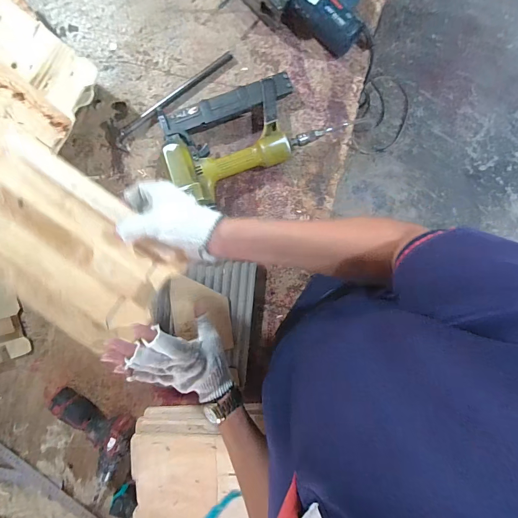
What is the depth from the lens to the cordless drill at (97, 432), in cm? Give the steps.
Opposite edges: (62, 387), (129, 480)
True size across the line of sight: about 25.3 cm
Apparent size = sqrt((129 - 62)^2 + (480 - 387)^2) = 115 px
Focal length: about 320 px
Depth = focal length * true size / apparent size = 320 * 25.3 / 115 = 70.4 cm
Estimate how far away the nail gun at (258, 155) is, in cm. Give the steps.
Opposite edges: (167, 169), (292, 89)
True size across the line of sight: about 30.1 cm
Apparent size = sqrt((292 - 167)^2 + (169 - 89)^2) = 148 px
Depth = focal length * true size / apparent size = 320 * 30.1 / 148 = 65.1 cm
